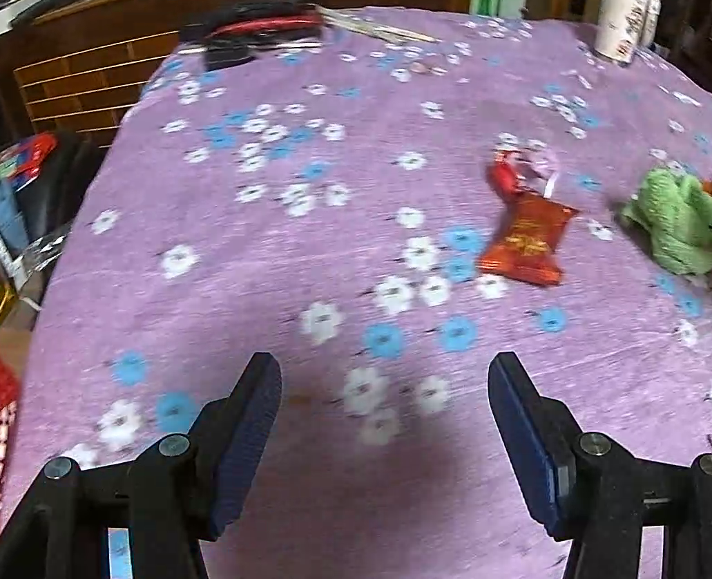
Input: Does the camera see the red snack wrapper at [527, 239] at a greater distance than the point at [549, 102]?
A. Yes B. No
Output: B
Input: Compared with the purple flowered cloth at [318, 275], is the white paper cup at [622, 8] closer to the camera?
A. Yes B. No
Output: B
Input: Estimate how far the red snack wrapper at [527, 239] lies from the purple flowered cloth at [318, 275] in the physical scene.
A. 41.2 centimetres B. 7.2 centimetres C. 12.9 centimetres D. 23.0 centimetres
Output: C
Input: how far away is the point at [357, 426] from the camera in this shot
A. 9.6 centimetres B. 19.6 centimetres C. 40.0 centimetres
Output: B
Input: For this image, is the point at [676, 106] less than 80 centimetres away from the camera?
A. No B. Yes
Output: B
